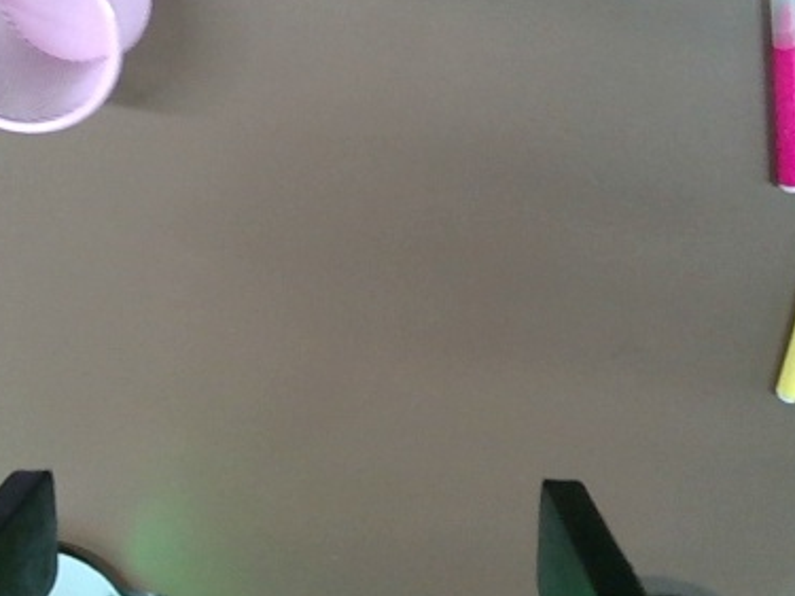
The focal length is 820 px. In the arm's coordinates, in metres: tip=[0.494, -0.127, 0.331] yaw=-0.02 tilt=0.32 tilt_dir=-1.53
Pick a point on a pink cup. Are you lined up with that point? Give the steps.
Pink cup: at (15, 28)
Going straight down, the gripper lands at: (318, 93)
Gap right in the image ≈ -0.165 m
Gap up in the image ≈ 0.043 m
Image right, in the arm's axes = (cos(yaw), sin(yaw)) = (cos(-0.02), sin(-0.02)) = (1.000, -0.020)
Image up, in the arm's axes = (-sin(yaw), cos(yaw)) = (0.020, 1.000)
Move = gap right × image right + gap up × image up = -0.165 × (1.000, -0.020) + 0.043 × (0.020, 1.000) = (-0.164, 0.046) m
Target = tip + move = (0.494, -0.127) + (-0.164, 0.046) = (0.330, -0.081) m
Distance to move = √((-0.164)² + 0.046²) = 0.170 m
Lined up (within 0.02 m)? 0.170 ≥ 0.02, so no
